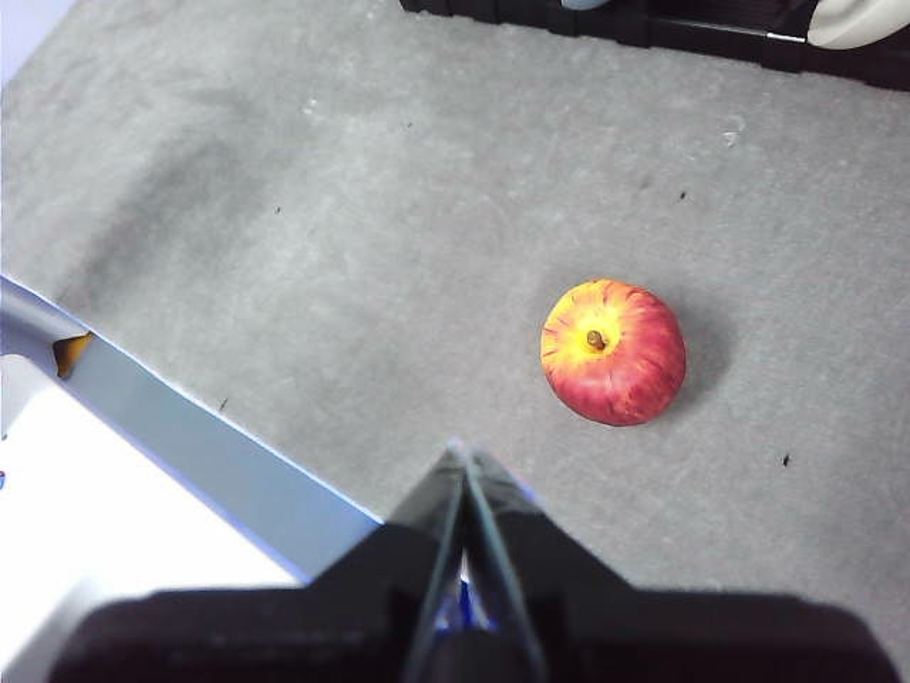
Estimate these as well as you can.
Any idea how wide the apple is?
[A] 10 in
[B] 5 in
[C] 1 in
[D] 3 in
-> D
